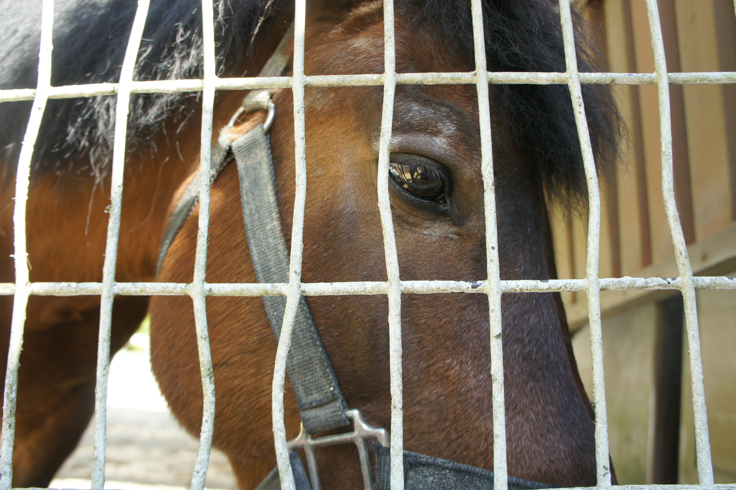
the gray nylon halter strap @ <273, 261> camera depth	413 millimetres
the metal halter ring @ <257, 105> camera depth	447 millimetres
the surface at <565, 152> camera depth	417 millimetres
